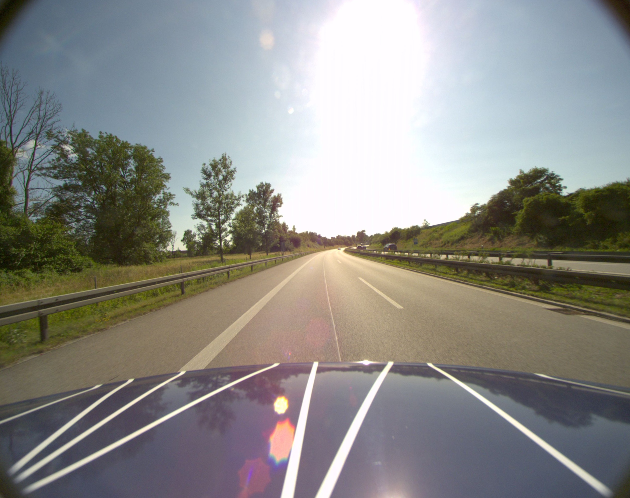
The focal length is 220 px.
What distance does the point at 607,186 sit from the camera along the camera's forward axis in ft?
80.0

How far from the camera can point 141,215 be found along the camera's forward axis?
38021 mm

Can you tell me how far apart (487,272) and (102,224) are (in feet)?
182

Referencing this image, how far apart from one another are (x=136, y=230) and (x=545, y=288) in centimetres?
5865

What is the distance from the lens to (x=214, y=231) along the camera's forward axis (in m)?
25.0

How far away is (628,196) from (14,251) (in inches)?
2014

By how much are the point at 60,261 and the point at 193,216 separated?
12.5 m

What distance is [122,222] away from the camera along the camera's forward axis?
40415 mm

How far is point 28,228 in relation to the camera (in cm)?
1894

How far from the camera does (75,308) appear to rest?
4.47 meters

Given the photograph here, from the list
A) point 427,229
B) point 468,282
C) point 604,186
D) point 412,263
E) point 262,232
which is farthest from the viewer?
point 427,229

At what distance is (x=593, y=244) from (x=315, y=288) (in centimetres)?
2584

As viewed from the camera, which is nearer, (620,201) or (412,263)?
(412,263)

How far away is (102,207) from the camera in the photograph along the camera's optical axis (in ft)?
151

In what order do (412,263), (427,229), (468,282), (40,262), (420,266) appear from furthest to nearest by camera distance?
(427,229)
(40,262)
(412,263)
(420,266)
(468,282)

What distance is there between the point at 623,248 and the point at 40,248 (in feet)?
159

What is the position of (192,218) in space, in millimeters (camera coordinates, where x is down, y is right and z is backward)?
(-3497, -13039, -23388)

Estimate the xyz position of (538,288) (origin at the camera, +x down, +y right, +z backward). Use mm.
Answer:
(1135, 6873, -6825)

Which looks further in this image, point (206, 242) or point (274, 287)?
point (206, 242)

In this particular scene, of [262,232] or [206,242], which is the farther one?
[262,232]

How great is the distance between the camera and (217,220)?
24.9 meters

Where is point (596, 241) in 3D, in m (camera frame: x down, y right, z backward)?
(-0.91, 24.54, -19.37)

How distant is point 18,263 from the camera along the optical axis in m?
18.1
